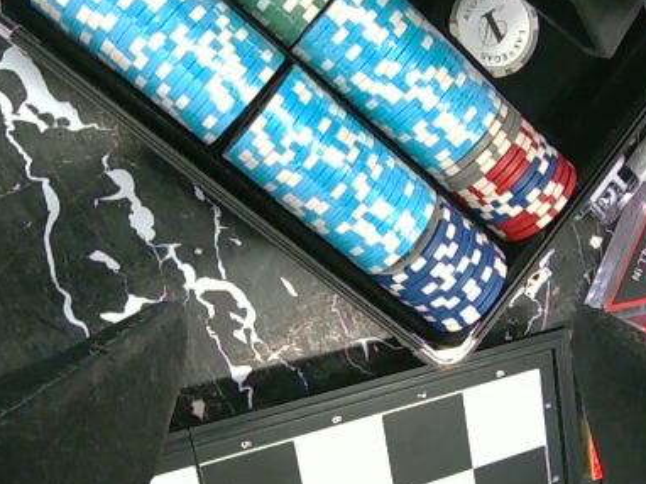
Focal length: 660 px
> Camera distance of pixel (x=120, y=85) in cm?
22.0
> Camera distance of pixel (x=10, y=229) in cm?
24.5
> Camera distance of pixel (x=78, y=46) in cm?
21.5
